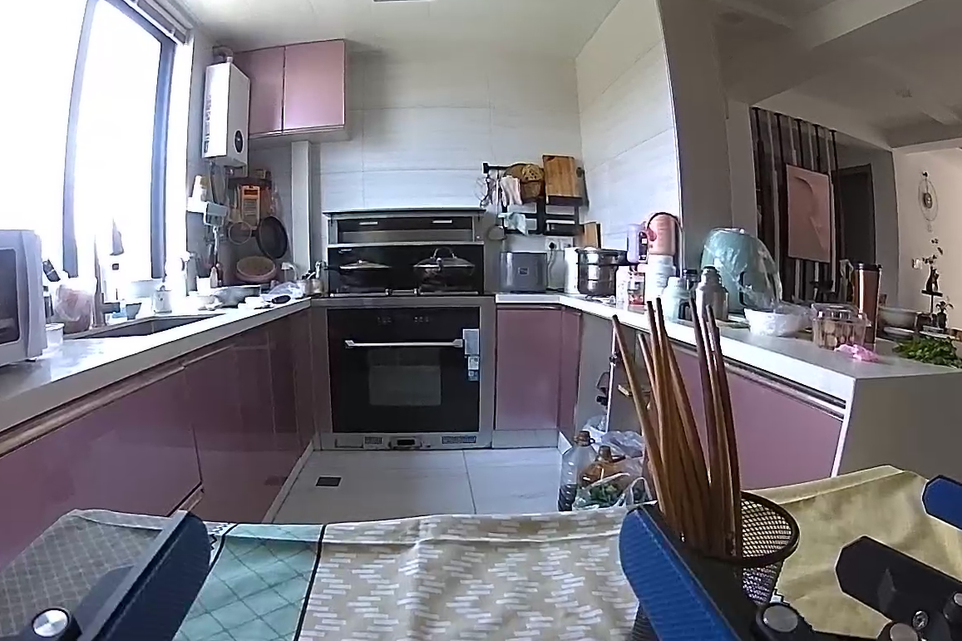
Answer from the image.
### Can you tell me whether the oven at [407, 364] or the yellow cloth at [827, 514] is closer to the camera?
The yellow cloth

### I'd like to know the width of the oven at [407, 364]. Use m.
0.83 metres

